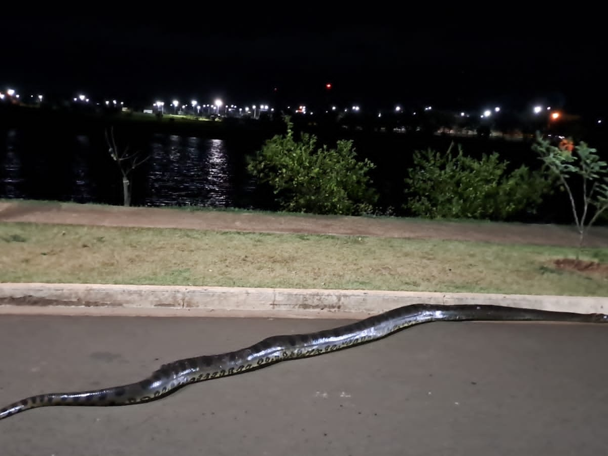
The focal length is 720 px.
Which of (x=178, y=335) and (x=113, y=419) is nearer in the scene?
(x=113, y=419)

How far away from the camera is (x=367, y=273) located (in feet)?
27.4

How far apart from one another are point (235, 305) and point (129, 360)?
1.76m

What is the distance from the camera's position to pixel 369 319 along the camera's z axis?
6.43 metres

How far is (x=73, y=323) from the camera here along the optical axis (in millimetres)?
6167

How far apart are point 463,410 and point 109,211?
8.35 meters

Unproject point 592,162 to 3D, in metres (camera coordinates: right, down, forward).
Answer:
(3.64, -0.83, 9.12)

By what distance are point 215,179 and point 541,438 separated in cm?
2866

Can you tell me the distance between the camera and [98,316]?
646 cm

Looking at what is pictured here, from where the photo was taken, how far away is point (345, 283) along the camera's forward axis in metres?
7.76

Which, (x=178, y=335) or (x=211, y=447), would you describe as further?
(x=178, y=335)

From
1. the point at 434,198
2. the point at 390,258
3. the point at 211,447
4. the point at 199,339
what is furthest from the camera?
the point at 434,198

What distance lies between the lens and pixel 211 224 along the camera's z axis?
1111 cm

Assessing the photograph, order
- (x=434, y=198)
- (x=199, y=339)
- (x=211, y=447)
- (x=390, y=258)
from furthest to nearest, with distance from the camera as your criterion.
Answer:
(x=434, y=198) → (x=390, y=258) → (x=199, y=339) → (x=211, y=447)

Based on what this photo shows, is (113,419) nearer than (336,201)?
Yes

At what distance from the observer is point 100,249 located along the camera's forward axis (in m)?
8.70

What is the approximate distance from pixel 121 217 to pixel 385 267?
4.60 m

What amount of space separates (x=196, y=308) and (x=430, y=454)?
332 centimetres

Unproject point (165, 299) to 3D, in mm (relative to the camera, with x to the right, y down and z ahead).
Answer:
(-1330, 684, 6898)

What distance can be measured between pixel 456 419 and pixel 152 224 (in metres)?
7.13

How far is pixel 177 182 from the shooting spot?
100 feet

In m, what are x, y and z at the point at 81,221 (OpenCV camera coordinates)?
(-3.29, -0.10, 10.64)

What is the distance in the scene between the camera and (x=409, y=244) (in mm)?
10361
